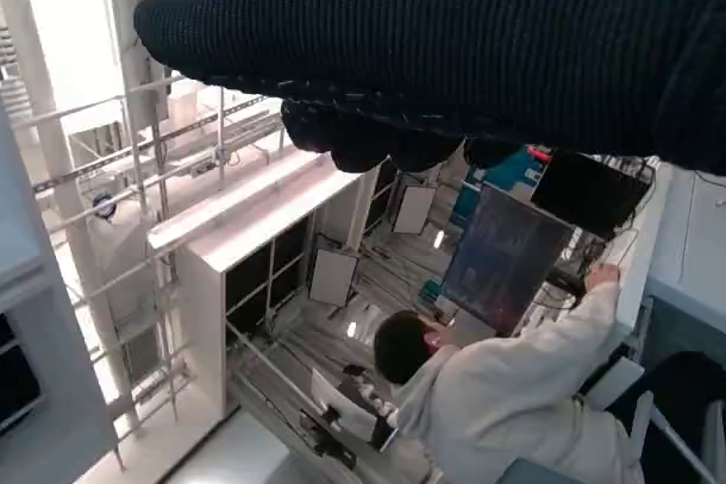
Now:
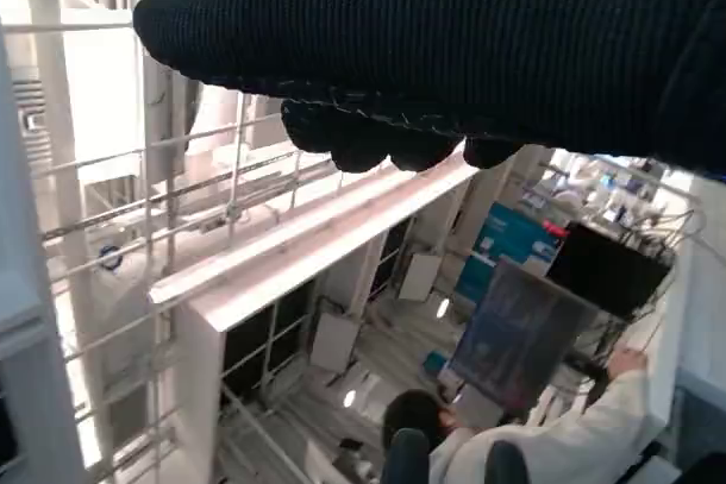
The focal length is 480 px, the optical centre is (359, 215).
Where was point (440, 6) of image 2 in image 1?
on the gripper
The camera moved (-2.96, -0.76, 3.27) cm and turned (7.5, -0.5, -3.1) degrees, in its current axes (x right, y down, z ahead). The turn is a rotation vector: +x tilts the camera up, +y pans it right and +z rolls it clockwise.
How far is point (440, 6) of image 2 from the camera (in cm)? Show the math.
Match in image 1: it moves with the camera, so can't triangulate
Depth by eye ~ 6.0 cm
